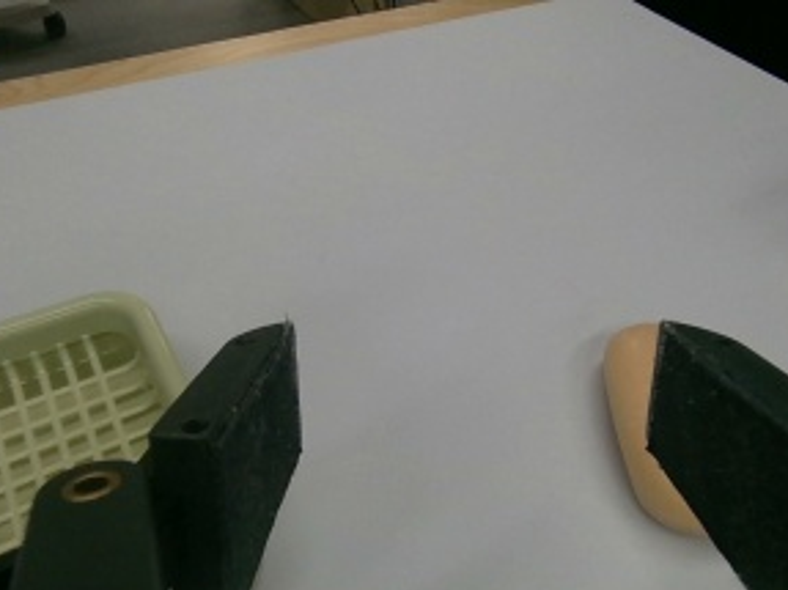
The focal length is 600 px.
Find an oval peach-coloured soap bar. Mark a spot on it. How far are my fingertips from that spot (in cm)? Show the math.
Where the fingertips would meet: at (462, 369), depth ≈ 11.4 cm
Oval peach-coloured soap bar: at (632, 349), depth ≈ 24.7 cm
Ahead = object depth − fingertip depth = 24.7 − 11.4 = 13.3 cm
Right of the fingertips ≈ 8.2 cm
Down from the fingertips ≈ 0.1 cm
Straight-line distance = √(ahead² + right² + down²) = √(13.3² + 8.2² + 0.1²) = 15.6 cm
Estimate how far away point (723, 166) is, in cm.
37.8
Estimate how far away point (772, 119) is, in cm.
42.5
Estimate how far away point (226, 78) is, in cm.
39.2
